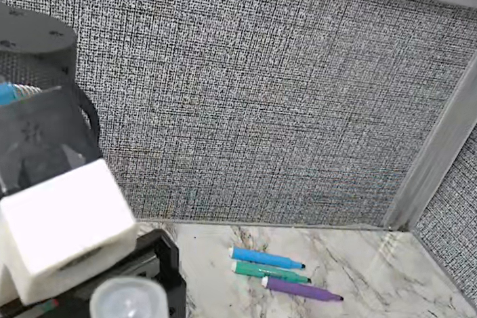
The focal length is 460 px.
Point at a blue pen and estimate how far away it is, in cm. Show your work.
Pixel: (253, 255)
Edge pixels: (231, 252), (304, 265)
Apparent size = √((304 − 231)² + (265 − 252)²) = 74 px
Physical size ≈ 11.6 cm
Distance = focal length × physical size ÷ apparent size = 460 × 11.6 ÷ 74 = 72.1 cm
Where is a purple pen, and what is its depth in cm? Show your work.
Pixel: (302, 289)
Edge pixels: (261, 281), (342, 298)
Apparent size = √((342 − 261)² + (298 − 281)²) = 83 px
Physical size ≈ 12.5 cm
Distance = focal length × physical size ÷ apparent size = 460 × 12.5 ÷ 83 = 69.3 cm
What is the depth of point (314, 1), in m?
0.661
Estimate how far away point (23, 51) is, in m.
0.189
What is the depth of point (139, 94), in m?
0.691
